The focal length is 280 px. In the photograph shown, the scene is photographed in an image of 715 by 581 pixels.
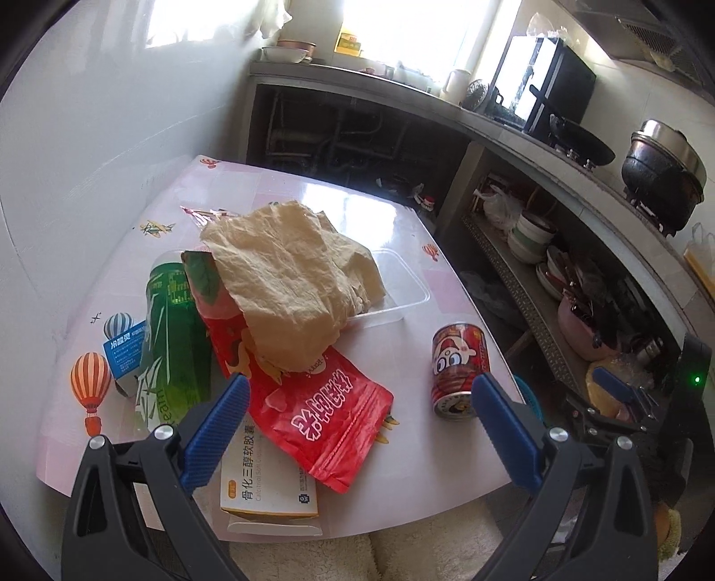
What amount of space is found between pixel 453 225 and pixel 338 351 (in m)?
1.07

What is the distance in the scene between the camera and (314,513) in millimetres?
150

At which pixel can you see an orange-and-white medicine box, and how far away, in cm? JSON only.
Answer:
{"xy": [268, 487], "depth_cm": 15.5}

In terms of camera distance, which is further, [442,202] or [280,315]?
[442,202]

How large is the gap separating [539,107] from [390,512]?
4.689ft

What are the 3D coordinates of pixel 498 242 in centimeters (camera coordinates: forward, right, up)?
(93.4, 53.8, 22.5)

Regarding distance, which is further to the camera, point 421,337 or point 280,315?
point 421,337

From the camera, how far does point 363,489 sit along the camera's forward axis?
19.2 centimetres

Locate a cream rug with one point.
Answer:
(425,553)

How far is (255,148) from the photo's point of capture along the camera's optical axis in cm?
119.3

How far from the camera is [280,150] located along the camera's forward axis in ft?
4.82

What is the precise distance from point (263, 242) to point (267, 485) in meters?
0.19

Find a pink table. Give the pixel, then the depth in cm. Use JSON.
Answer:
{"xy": [446, 455], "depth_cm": 22.4}

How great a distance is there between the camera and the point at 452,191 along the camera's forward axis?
3.707ft

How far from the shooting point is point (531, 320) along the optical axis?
0.70 meters

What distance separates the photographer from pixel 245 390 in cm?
10.4

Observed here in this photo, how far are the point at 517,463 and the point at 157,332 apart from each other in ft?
0.72

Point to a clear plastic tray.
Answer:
(402, 285)

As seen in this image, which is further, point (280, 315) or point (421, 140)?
point (421, 140)

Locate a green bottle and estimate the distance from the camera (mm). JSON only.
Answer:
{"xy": [174, 340], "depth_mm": 162}

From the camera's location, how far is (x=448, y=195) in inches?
45.64

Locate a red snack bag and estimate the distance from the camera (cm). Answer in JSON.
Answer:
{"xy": [321, 412], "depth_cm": 20.7}

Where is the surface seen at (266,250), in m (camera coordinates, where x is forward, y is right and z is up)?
(0.219, -0.077, 0.043)
